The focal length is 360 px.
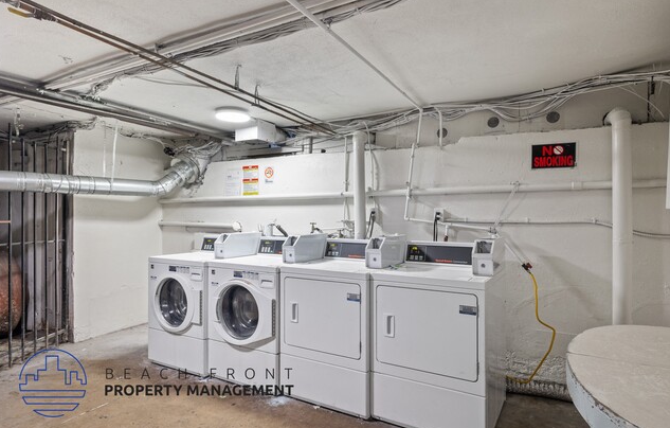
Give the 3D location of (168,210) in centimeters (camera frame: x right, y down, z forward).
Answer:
(-225, -5, 492)

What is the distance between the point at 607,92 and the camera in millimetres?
2735

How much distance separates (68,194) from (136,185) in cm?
64

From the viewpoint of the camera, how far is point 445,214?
127 inches

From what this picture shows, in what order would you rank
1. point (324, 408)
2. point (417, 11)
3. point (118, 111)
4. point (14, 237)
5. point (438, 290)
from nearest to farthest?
point (417, 11) < point (438, 290) < point (324, 408) < point (118, 111) < point (14, 237)

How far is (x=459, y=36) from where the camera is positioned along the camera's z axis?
204 cm

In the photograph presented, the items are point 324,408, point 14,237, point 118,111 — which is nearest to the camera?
point 324,408

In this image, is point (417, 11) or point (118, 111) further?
point (118, 111)

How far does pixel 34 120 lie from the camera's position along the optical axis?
3724 mm

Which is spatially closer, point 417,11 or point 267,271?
point 417,11

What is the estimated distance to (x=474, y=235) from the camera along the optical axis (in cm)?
312

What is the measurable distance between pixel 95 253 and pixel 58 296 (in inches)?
21.6

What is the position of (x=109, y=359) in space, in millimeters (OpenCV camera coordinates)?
(-2165, 1398, 3501)

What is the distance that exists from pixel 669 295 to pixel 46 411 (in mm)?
4499

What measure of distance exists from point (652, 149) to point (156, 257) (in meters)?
4.11

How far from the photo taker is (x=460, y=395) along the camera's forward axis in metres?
2.17

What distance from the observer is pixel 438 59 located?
7.72 ft

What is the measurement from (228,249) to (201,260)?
0.24 metres

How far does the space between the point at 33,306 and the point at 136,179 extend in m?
1.74

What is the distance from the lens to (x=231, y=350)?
2.99 m

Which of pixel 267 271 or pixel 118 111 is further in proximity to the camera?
pixel 118 111

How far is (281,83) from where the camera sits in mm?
2758

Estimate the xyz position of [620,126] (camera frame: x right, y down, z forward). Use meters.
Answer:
(1.97, -0.60, 2.47)
